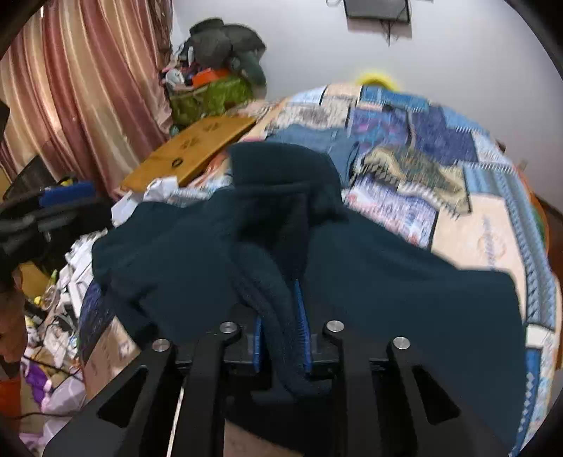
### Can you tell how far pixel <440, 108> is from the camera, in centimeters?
That's 47.9 cm.

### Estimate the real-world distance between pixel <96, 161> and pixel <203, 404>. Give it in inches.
Looks like 65.3 in.

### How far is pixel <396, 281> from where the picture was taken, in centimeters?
It's 13.0 cm away.

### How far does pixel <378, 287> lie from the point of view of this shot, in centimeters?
The camera is 12.6 cm from pixel <378, 287>.

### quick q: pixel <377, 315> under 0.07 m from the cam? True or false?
False.

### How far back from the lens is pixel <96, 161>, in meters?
It's roughly 1.052 m from the lens.

